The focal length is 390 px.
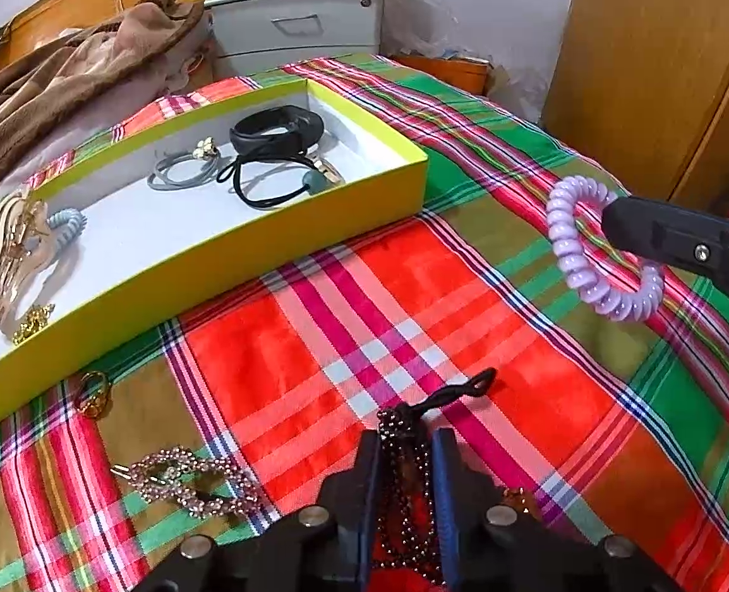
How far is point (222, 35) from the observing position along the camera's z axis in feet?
2.34

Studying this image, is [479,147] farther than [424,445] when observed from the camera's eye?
Yes

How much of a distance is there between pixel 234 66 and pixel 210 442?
0.93m

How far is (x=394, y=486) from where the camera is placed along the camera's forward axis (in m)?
0.11

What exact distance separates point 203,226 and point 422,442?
0.15 metres

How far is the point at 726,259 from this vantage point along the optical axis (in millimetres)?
74

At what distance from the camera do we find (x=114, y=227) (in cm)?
19.9

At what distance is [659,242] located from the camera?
0.10m

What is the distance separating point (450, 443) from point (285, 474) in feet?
0.18

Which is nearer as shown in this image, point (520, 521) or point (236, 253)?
point (520, 521)

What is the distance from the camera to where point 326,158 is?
0.24 metres

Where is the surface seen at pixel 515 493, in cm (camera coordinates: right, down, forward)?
(5.0, 6.5, 11.0)

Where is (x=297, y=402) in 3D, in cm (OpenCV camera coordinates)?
(-2.5, 3.7, 13.4)

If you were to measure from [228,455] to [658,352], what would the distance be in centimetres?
19.1

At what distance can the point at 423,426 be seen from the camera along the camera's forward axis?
0.417ft

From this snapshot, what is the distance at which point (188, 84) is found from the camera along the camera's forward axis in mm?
736

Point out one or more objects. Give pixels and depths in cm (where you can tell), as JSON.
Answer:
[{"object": "wooden wardrobe", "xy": [715, 45]}, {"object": "black band", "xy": [276, 127]}, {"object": "rhinestone clip", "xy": [187, 478], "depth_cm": 11.4}, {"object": "small gold ring", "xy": [94, 396]}, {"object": "grey hair tie", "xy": [184, 169]}, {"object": "dark beaded necklace", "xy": [405, 494]}]

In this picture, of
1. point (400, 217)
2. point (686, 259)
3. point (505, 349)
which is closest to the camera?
point (686, 259)
